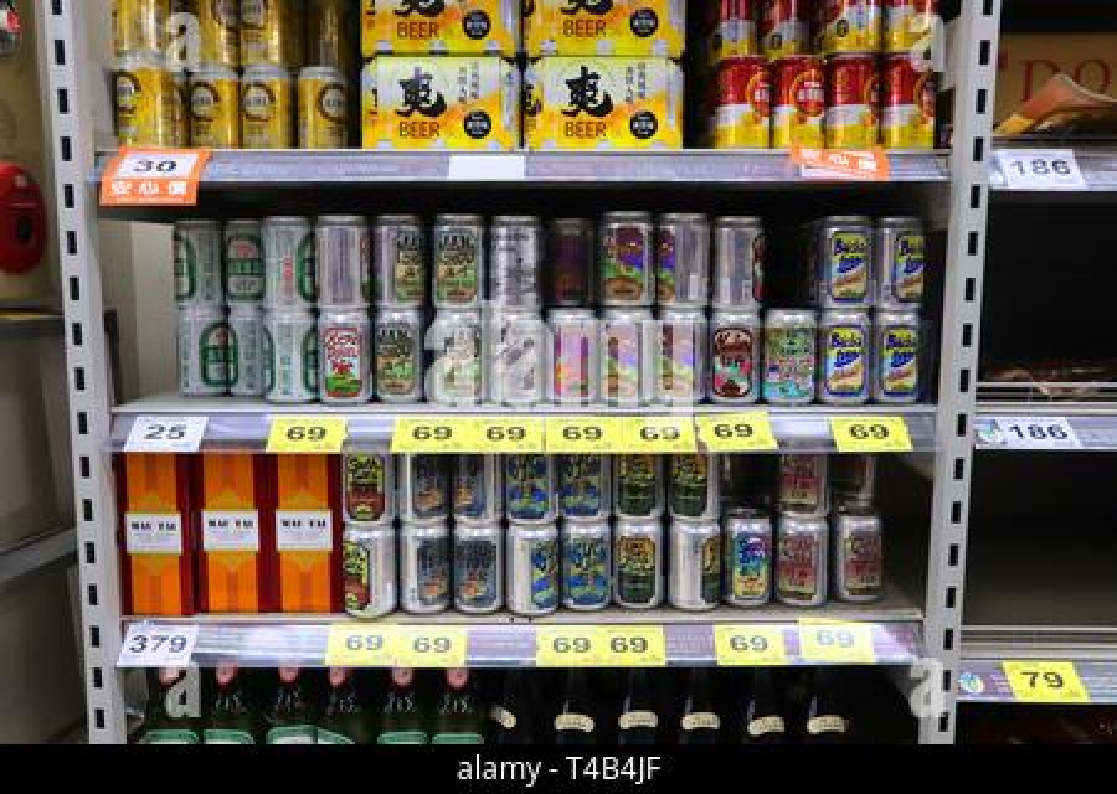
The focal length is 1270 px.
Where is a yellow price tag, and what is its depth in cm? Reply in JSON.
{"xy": [1046, 683], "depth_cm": 153.4}
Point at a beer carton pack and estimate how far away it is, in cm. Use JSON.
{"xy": [604, 102], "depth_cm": 155.2}
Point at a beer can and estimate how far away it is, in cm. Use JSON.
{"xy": [532, 569], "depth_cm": 157.5}
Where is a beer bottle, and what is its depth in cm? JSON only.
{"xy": [232, 710], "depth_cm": 162.6}
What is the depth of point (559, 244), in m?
1.585
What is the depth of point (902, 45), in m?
1.537
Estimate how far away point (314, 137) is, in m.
1.568
